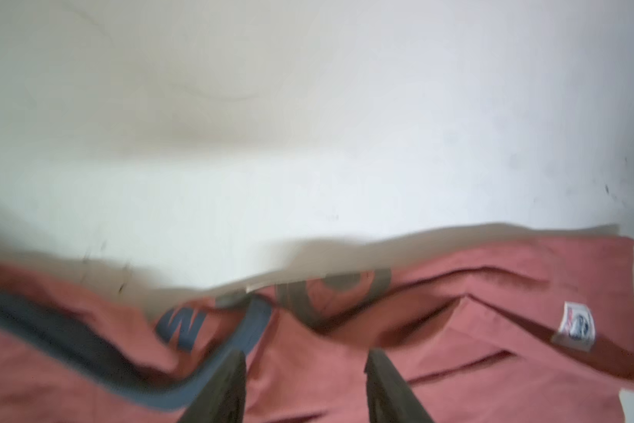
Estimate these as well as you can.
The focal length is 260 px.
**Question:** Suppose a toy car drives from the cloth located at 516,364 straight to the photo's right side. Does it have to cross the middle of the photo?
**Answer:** No

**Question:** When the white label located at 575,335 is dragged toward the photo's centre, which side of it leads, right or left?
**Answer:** Left

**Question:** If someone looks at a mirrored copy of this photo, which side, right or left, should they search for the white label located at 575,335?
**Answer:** Left

